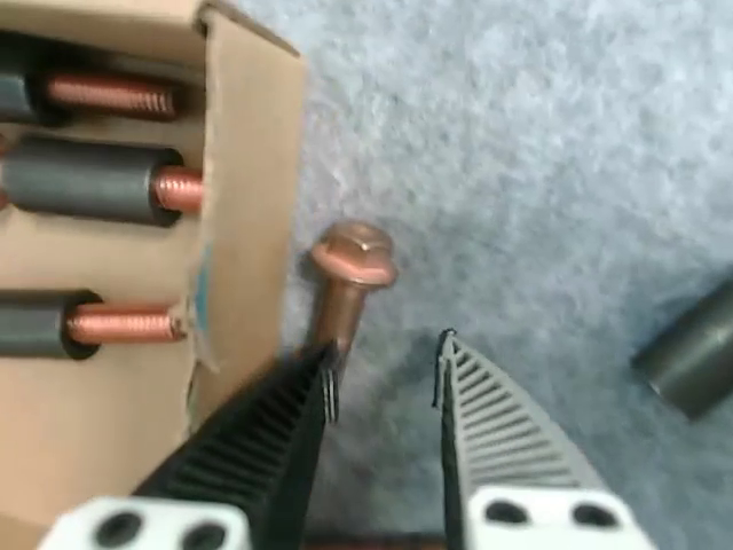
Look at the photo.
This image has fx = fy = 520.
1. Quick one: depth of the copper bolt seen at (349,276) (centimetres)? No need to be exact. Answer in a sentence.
The copper bolt seen at (349,276) is at a depth of 11 cm.
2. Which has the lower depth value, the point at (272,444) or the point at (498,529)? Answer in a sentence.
Measured from the camera, the closer of the point at (272,444) and the point at (498,529) is the point at (498,529).
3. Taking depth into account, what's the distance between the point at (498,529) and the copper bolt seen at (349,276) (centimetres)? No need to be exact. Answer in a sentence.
distance from the point at (498,529) to the copper bolt seen at (349,276) is roughly 6 cm
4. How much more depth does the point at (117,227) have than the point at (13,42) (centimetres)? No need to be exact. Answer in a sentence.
The point at (117,227) is farther from the camera than the point at (13,42) by 2 cm.
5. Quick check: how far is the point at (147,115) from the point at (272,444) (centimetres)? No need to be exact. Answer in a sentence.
The point at (272,444) lies at a distance from the point at (147,115) of about 8 cm.
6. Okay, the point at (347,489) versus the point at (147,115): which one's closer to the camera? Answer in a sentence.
Comparing the point at (347,489) with the point at (147,115), the nearer to the camera is the point at (147,115).
